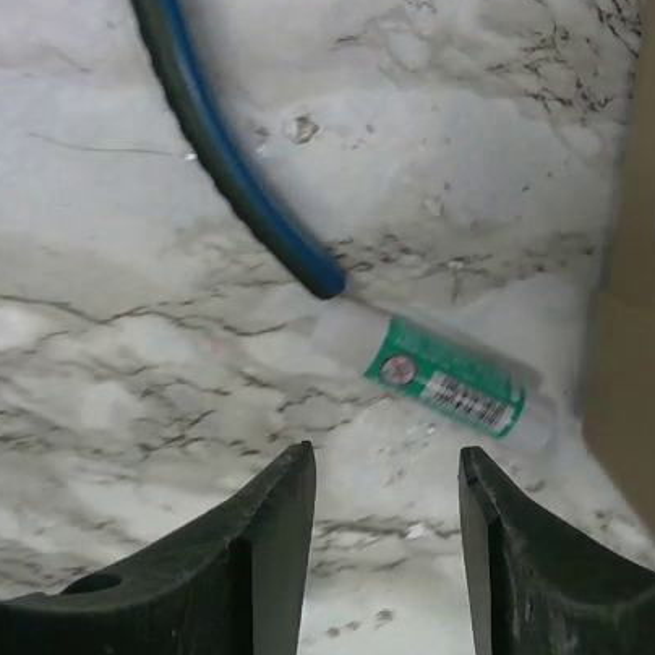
The distance separating the glue stick at (396, 354) from the fingertips is 0.039 m.
